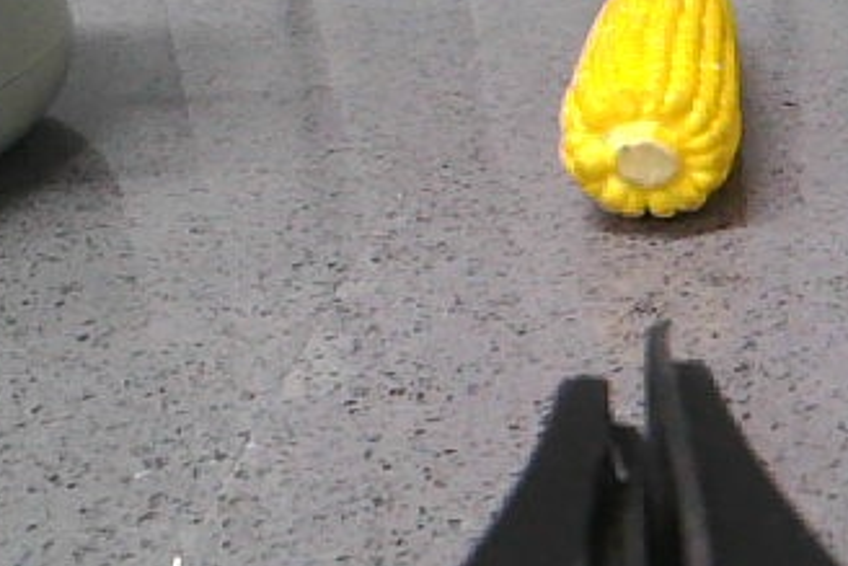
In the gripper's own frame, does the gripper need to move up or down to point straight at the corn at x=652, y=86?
down
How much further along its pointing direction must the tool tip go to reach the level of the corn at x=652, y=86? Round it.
23 centimeters
